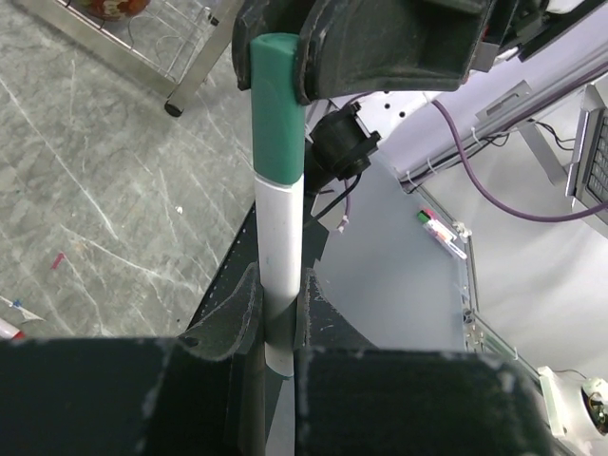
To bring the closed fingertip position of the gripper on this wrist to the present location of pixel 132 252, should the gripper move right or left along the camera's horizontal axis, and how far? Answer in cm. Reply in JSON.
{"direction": "left", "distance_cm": 16.2}

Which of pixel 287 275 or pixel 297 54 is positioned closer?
pixel 297 54

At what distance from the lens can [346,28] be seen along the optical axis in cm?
7.4

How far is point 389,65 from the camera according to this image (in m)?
0.104

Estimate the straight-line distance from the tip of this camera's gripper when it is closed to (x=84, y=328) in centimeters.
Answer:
24.7

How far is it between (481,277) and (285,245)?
1.191 meters

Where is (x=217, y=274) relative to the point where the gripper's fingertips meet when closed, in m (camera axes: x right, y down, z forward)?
(-0.091, 0.032, 0.274)

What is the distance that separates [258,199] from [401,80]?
2.13 inches

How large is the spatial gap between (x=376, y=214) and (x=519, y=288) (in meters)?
0.716

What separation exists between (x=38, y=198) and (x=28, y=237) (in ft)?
0.130

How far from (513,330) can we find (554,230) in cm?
47.6

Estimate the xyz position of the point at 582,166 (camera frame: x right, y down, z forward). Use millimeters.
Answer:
(416, -95, 546)

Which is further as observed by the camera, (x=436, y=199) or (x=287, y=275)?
(x=436, y=199)

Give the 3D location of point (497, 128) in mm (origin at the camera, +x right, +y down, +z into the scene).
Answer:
(378, -197, 716)

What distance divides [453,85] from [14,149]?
0.378 m

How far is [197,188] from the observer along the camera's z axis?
1.494 ft

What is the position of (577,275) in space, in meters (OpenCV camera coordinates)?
(0.800, 0.133, 1.071)

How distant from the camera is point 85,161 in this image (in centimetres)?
37.4

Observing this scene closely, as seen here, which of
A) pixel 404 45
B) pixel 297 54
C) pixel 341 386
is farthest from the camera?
pixel 404 45

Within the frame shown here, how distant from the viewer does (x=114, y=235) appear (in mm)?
361

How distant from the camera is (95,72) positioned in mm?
429

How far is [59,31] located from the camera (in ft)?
1.383

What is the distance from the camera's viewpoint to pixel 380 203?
2.449ft

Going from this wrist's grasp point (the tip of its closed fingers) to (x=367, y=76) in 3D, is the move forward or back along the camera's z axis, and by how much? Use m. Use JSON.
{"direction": "back", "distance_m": 0.056}

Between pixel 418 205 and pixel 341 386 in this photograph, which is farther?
pixel 418 205

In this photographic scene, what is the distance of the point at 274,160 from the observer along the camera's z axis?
8.6 centimetres

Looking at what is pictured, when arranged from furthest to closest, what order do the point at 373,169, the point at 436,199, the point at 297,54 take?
the point at 436,199
the point at 373,169
the point at 297,54
